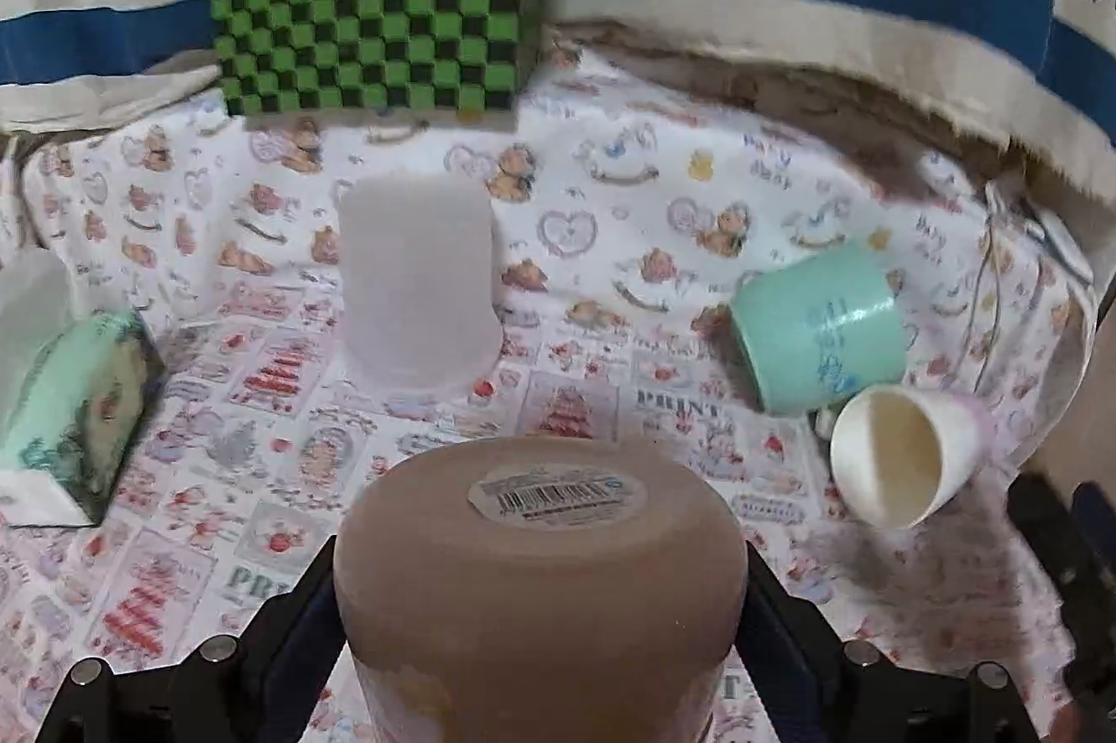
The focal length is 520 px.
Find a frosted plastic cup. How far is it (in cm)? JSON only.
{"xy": [419, 324], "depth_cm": 27.7}
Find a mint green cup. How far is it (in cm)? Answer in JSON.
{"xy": [821, 332], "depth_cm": 24.2}
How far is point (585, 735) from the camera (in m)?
0.069
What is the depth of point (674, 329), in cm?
34.7
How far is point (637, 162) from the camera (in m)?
0.264
